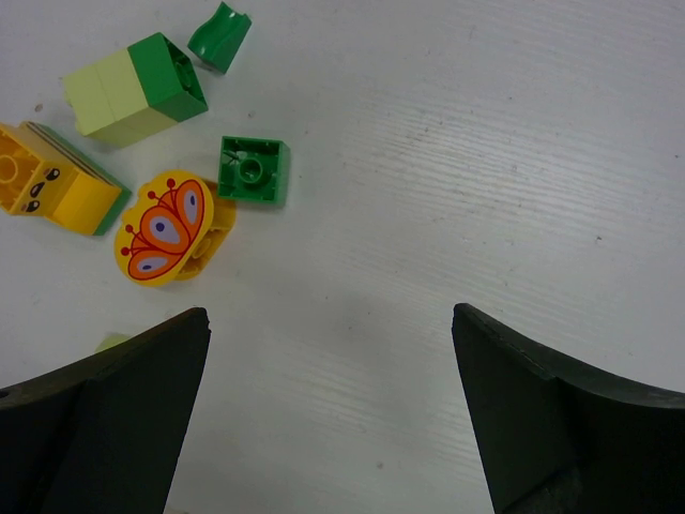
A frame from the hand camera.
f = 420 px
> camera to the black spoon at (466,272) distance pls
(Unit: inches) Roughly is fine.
not visible
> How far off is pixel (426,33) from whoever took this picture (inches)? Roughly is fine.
approx. 9 inches
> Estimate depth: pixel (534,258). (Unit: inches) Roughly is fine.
approx. 9 inches
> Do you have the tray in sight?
no
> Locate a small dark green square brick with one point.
(252,169)
